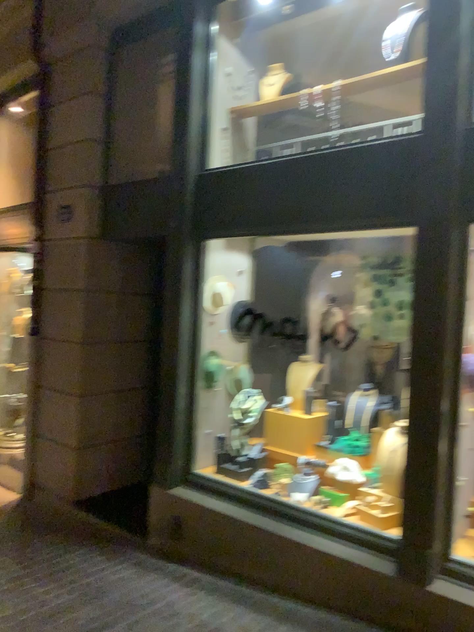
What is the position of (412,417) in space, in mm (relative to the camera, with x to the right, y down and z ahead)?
(942, 578, 2812)

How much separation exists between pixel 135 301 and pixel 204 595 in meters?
2.53

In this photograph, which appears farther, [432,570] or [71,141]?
[71,141]

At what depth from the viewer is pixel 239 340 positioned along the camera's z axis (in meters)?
4.49

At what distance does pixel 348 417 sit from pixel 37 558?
2.48m

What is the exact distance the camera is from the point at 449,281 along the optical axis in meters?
2.75

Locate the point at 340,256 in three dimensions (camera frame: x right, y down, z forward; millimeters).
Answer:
(950, -475, 4773)

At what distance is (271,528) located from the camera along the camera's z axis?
132 inches

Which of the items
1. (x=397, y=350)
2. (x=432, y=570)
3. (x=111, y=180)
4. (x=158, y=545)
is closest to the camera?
(x=432, y=570)

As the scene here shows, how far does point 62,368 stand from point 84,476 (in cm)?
101

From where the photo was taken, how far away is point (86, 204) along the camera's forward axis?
4.74 m

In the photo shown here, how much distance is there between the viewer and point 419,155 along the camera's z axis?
2857 mm

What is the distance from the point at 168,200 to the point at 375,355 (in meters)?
2.16

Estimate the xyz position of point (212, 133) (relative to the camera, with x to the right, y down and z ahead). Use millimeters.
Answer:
(-184, -1363, 4078)

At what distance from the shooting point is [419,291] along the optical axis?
2805mm

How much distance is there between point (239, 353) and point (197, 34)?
8.29ft

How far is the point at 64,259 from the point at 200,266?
1.50 m

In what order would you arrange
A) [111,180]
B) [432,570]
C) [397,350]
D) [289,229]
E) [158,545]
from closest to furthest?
[432,570]
[289,229]
[158,545]
[397,350]
[111,180]

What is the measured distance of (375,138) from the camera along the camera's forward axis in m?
3.12

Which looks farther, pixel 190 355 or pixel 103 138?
pixel 103 138

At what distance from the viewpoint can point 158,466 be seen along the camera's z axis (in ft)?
13.4

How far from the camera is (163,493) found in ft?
13.0

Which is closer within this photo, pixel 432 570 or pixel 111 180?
pixel 432 570
